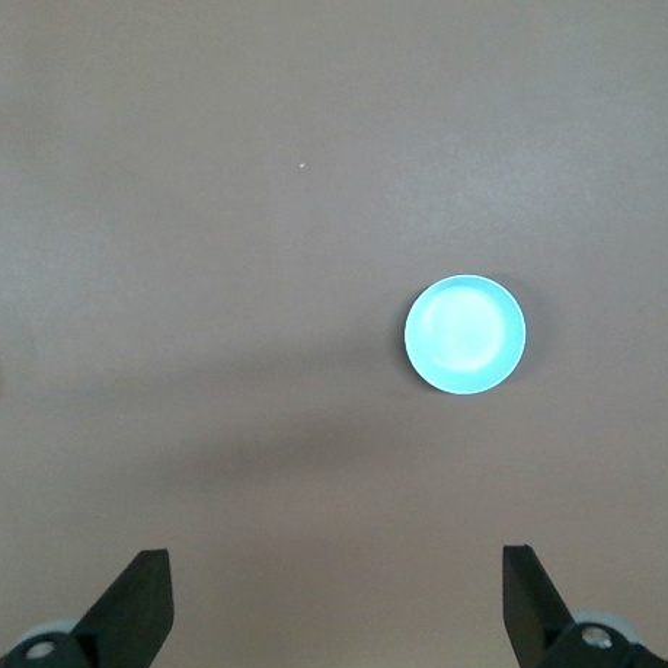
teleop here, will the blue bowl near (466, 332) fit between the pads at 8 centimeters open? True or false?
False.
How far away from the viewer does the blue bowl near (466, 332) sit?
59.2 centimeters.
